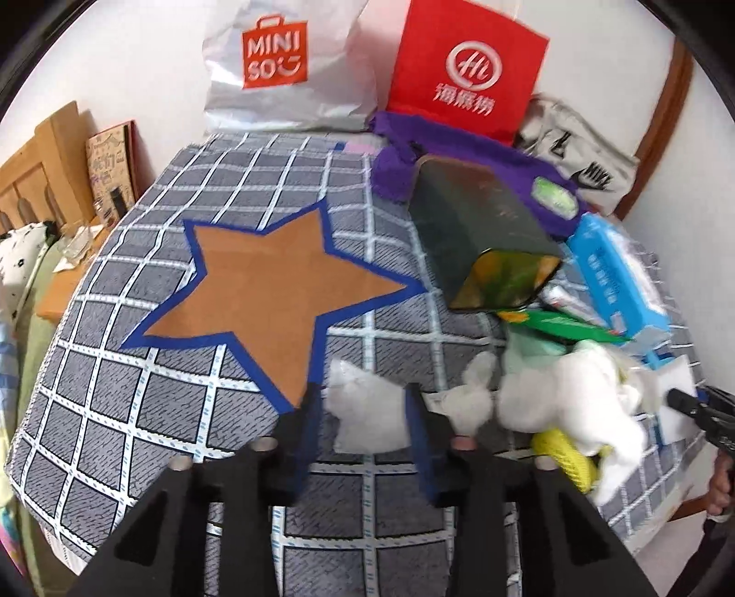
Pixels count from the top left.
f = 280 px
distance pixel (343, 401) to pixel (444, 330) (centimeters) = 8.1
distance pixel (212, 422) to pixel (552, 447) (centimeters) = 18.5
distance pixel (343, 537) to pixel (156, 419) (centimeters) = 11.2
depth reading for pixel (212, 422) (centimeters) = 12.4
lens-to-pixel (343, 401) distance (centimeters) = 14.2
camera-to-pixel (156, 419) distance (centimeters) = 11.4
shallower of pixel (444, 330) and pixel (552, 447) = pixel (552, 447)
